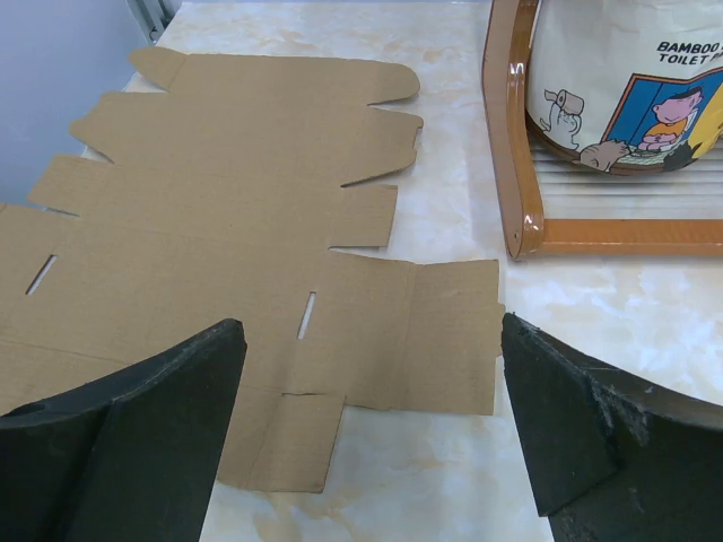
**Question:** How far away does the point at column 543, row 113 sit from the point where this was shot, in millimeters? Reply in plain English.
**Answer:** The distance from the camera to the point at column 543, row 113 is 263 mm.

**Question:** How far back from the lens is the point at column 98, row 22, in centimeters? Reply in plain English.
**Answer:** The distance between the lens and the point at column 98, row 22 is 40.2 cm.

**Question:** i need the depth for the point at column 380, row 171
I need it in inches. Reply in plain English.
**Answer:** The point at column 380, row 171 appears at a camera distance of 11.9 in.

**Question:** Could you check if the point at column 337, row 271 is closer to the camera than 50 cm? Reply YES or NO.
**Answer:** YES.

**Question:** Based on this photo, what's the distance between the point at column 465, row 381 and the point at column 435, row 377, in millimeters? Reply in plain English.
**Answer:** The actual distance between the point at column 465, row 381 and the point at column 435, row 377 is close to 15 mm.

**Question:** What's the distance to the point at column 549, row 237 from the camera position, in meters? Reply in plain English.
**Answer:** The distance from the camera to the point at column 549, row 237 is 0.241 m.

